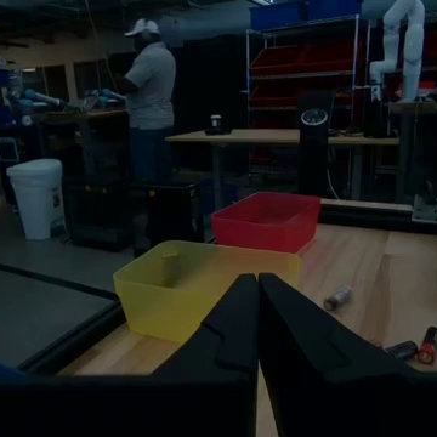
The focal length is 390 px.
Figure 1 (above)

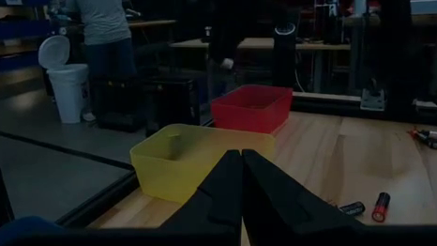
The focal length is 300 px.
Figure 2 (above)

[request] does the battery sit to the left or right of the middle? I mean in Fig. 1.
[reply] right
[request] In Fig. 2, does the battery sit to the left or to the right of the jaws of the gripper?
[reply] right
